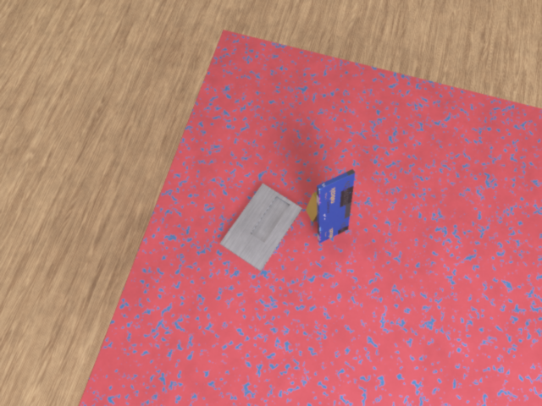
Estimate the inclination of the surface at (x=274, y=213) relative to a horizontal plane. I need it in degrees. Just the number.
0

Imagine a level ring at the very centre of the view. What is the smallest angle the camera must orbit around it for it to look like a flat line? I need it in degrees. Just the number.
74

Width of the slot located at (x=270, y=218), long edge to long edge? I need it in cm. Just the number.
3.5

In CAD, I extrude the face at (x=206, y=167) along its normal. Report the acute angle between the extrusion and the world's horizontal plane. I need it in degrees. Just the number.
90

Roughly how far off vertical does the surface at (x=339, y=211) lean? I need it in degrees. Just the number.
19

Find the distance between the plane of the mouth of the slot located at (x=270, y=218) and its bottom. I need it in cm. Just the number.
0.8

